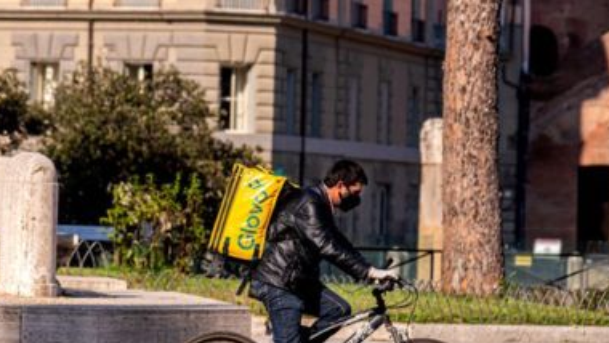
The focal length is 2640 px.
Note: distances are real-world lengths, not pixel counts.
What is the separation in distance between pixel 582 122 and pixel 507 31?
15.6 feet

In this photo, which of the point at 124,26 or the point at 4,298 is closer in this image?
the point at 4,298

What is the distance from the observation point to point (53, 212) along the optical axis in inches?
812

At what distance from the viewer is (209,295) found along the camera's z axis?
28.2 m

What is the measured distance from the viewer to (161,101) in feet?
164

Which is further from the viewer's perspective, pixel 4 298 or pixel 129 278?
pixel 129 278

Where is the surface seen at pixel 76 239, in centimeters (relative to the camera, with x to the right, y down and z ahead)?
(-218, 65, 2521)

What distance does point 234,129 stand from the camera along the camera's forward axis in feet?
188

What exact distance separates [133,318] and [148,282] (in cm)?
1012

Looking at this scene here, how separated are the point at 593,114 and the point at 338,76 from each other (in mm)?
9507

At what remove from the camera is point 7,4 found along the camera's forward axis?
57.3m

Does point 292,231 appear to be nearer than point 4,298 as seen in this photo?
Yes

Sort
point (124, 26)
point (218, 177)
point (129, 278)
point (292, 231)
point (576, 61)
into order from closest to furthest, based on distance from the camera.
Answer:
point (292, 231) → point (129, 278) → point (218, 177) → point (124, 26) → point (576, 61)

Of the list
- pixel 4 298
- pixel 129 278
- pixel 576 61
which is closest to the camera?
pixel 4 298

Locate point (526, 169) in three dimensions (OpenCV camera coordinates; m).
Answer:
(5.78, -0.06, 68.70)

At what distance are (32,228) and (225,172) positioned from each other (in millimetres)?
27896

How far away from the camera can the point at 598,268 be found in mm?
39499

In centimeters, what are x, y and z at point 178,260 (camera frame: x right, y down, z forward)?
(-156, 110, 3279)

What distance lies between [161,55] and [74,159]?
8265 mm

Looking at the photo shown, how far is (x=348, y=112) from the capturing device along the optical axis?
61.1m

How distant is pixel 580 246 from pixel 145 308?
4888cm

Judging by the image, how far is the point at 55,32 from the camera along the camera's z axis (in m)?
57.0

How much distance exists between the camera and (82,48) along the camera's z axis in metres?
56.9
